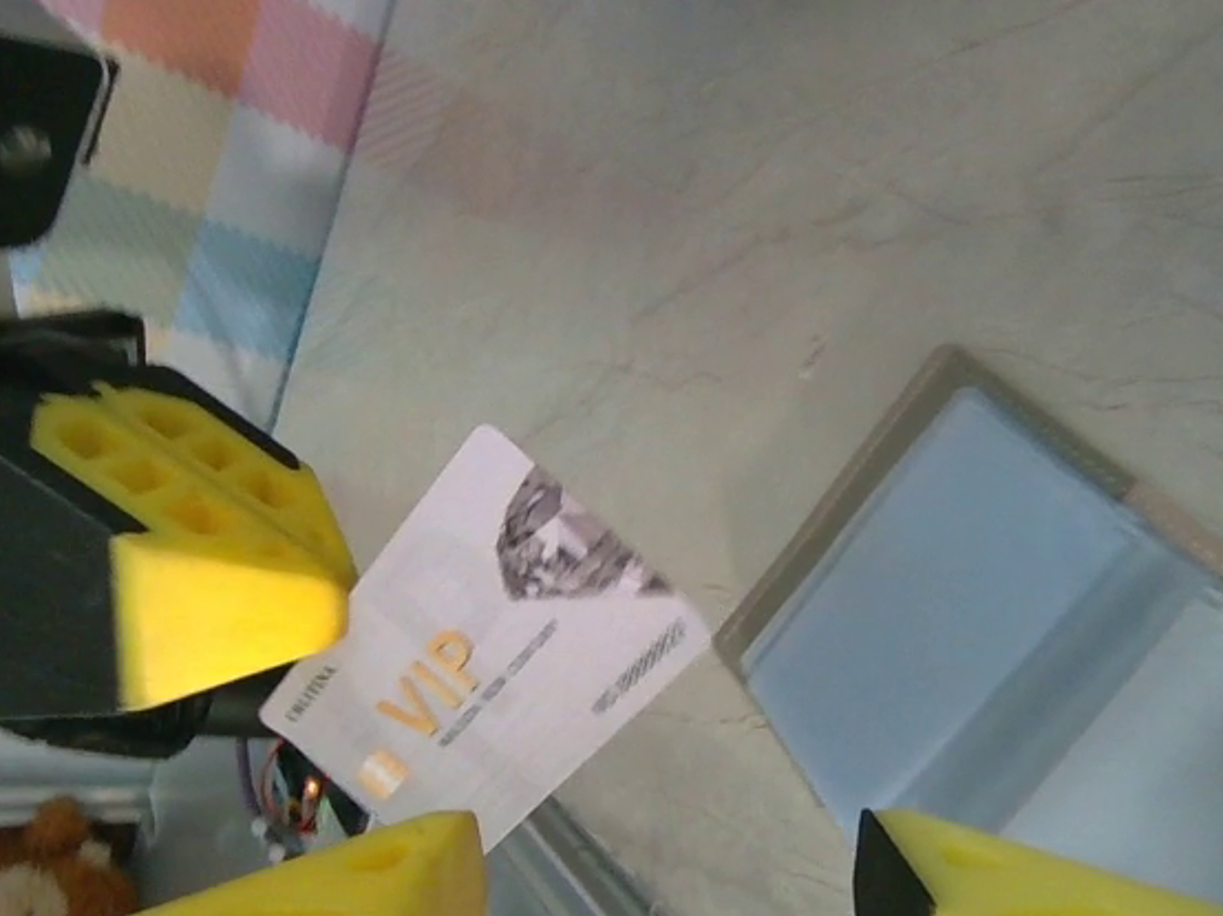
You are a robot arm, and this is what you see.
How wide must the gripper open to fit around the credit card at 491,636? Tell me briefly. -> The credit card at 491,636: about 0.05 m.
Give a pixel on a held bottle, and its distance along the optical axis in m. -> This image doesn't seem to have a held bottle in it.
